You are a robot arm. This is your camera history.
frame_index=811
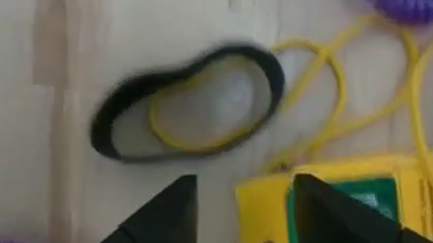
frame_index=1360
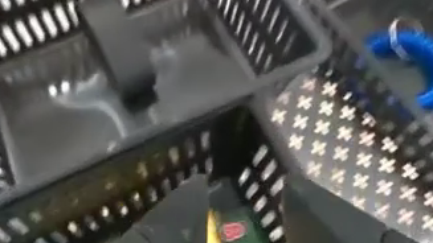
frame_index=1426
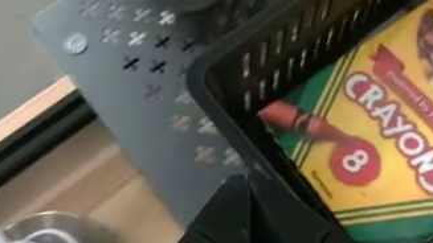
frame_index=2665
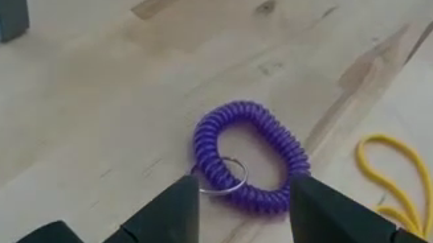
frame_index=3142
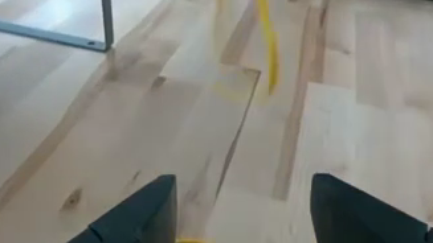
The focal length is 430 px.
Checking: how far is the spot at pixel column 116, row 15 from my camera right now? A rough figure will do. 0.48 m.
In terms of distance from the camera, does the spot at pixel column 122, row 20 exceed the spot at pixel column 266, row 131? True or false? True.
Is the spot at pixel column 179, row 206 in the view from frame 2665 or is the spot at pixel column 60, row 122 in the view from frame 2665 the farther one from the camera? The spot at pixel column 60, row 122 in the view from frame 2665.
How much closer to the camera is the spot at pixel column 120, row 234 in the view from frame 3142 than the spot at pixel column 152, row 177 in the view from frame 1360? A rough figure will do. 0.10 m.
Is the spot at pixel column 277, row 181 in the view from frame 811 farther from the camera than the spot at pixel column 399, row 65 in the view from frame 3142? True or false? False.
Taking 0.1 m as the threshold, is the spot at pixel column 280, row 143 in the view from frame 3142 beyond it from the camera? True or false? True.
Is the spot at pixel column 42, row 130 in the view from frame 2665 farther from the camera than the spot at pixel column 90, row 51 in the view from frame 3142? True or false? False.
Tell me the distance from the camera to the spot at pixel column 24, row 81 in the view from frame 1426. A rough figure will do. 1.13 m.
